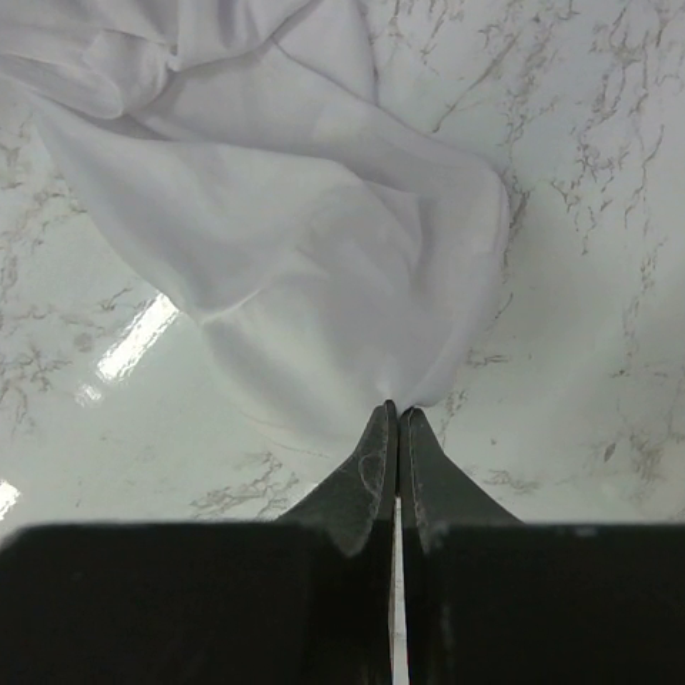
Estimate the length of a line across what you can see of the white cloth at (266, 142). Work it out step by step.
Actual size ≈ 20.1 cm
Edges: (125, 257), (371, 58)
Apparent size = √((371 − 125)² + (257 − 58)²) = 316 px
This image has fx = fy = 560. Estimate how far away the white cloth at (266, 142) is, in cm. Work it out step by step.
Distance = focal length × actual size / apparent size = 560 × 20.1 / 316 = 35.6 cm
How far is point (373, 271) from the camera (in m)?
0.35
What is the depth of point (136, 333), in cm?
37.6
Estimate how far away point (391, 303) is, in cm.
35.5
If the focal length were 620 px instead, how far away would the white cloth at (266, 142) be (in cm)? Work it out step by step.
Distance = focal length × actual size / apparent size = 620 × 20.1 / 316 = 39.4 cm
